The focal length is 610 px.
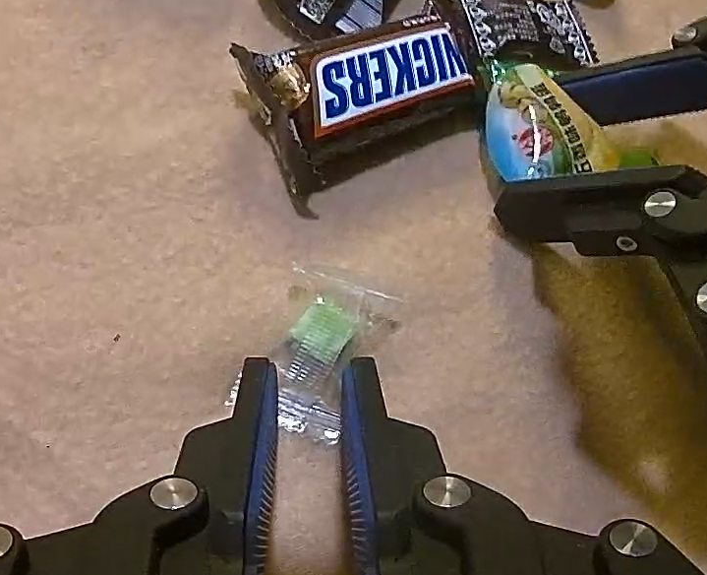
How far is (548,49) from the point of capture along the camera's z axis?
172mm

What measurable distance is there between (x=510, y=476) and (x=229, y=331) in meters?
0.078

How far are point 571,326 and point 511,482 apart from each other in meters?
0.045

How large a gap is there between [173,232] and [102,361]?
34mm

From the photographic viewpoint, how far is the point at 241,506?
0.080 metres

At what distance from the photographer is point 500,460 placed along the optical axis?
0.144 metres

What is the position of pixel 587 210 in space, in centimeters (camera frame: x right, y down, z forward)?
(5.5, -1.7, 13.3)

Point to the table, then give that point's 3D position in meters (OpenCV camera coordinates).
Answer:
(27, 177), at (-0.077, -0.025, 0.126)

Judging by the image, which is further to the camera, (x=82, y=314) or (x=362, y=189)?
(x=362, y=189)

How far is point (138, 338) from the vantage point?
0.127m

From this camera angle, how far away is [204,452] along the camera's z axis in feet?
0.301

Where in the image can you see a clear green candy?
[322,354]

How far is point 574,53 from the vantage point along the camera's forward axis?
0.579ft

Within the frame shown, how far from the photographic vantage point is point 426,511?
0.079 m

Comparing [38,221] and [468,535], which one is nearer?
[468,535]

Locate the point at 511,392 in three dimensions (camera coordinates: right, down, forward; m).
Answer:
(0.040, 0.027, 0.149)

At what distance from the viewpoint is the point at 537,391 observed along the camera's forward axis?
151 millimetres

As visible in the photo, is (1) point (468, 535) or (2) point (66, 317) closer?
(1) point (468, 535)

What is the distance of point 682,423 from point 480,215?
9.0cm
